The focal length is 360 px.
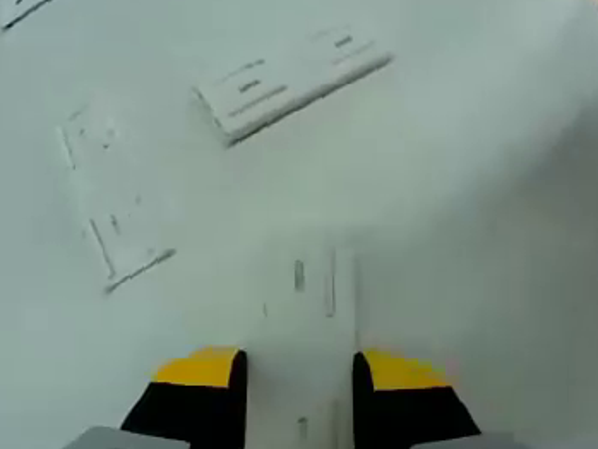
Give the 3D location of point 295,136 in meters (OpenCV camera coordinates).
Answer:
(-0.002, -0.042, 0.169)

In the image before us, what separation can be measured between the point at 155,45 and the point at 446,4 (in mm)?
198

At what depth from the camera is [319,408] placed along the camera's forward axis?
0.133 metres

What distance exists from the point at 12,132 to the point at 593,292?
35.0cm

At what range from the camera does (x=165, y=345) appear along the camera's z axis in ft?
0.457

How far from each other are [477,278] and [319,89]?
12.0cm

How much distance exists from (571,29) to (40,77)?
41.1 centimetres

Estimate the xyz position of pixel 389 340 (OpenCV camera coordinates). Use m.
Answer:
(0.037, 0.048, 0.141)

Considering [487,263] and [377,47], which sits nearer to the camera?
[487,263]

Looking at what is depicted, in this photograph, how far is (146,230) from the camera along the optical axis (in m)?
0.154

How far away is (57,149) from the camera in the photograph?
0.166m

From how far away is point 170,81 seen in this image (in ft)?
0.587

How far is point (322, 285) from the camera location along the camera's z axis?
0.486 ft

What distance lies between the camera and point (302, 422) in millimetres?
131

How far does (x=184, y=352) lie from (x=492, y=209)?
153mm

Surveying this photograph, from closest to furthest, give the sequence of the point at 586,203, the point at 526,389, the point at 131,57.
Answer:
the point at 526,389
the point at 586,203
the point at 131,57

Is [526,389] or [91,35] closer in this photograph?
[526,389]

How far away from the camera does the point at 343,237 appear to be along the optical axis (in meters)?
0.155

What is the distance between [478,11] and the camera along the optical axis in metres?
0.204

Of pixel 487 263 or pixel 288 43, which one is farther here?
pixel 288 43

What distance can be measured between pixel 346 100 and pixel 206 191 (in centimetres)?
8.4

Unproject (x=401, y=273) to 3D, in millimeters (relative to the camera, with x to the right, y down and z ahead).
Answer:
(44, 21, 150)

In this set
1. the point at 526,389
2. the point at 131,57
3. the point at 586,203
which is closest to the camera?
the point at 526,389
